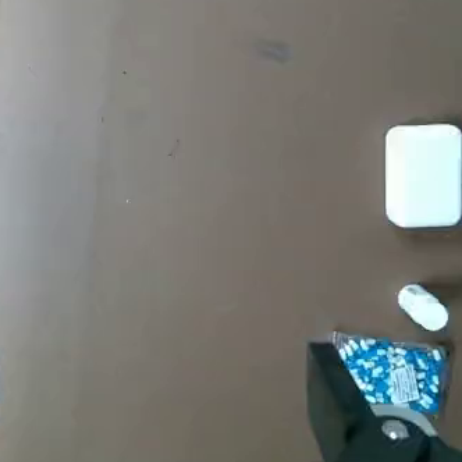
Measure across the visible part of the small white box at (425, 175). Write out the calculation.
Physical size ≈ 10.7 cm
Endpoints: (425, 125), (425, 227)
Apparent size = 227 − 125 = 102 px
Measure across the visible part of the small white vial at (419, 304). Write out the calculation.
Physical size ≈ 6.0 cm
Endpoints: (403, 288), (443, 328)
Apparent size = √((443 − 403)² + (328 − 288)²) = 57 px
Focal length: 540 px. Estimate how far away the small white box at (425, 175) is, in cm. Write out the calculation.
Distance from the camera = focal length × physical size ÷ apparent size = 540 × 10.7 ÷ 102 = 56.6 cm
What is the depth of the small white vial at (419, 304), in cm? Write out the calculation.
Distance from the camera = focal length × physical size ÷ apparent size = 540 × 6.0 ÷ 57 = 56.8 cm
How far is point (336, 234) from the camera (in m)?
0.60
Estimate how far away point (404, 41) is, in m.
0.58
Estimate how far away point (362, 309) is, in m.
0.61
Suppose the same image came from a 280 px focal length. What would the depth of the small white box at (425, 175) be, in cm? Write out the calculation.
Distance from the camera = focal length × physical size ÷ apparent size = 280 × 10.7 ÷ 102 = 29.4 cm
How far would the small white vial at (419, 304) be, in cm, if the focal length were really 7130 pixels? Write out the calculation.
Distance from the camera = focal length × physical size ÷ apparent size = 7130 × 6.0 ÷ 57 = 750.5 cm
